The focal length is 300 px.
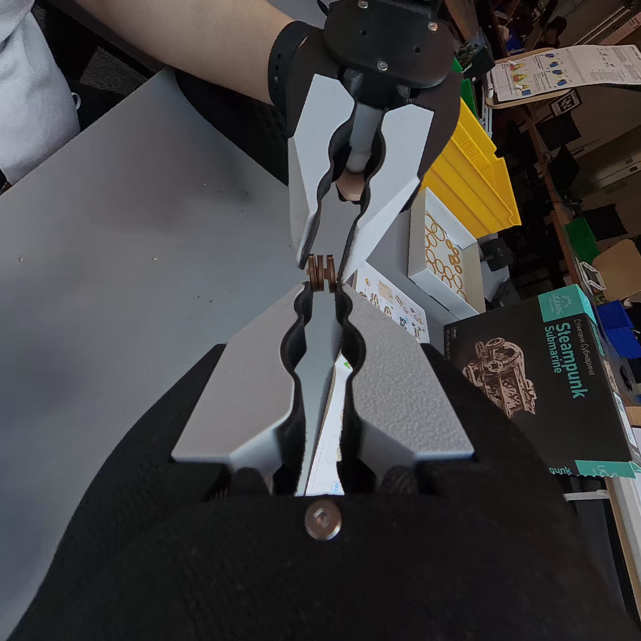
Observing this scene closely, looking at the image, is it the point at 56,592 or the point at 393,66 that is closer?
the point at 56,592

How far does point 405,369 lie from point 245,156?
0.306m

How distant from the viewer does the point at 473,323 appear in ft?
1.370

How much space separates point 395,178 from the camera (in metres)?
0.144

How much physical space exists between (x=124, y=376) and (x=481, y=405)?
0.200 m

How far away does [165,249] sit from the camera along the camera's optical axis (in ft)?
0.749

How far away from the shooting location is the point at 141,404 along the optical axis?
7.57 inches

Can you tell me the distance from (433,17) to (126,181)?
0.751ft

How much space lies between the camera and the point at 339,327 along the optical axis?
0.318m

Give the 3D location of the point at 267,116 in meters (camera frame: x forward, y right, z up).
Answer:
(0.313, -0.055, 0.219)

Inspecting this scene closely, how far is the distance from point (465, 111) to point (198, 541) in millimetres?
758

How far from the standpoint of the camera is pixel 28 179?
18.8cm

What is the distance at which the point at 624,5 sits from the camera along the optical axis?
13.523ft

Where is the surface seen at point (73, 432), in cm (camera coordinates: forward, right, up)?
(17.0, -13.4, -6.0)

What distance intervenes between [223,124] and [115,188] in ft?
0.428

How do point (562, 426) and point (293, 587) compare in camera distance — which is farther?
point (562, 426)

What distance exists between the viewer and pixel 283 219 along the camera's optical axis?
0.314 meters

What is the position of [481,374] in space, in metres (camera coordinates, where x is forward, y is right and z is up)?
(0.375, 0.206, -0.067)

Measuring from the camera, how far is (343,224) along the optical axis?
377mm

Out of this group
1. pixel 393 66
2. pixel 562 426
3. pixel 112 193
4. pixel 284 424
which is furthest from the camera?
pixel 562 426

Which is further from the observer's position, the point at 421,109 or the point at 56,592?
the point at 421,109

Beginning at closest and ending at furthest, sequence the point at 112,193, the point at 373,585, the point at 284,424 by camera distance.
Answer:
the point at 373,585
the point at 284,424
the point at 112,193

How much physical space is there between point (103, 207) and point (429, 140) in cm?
21.6
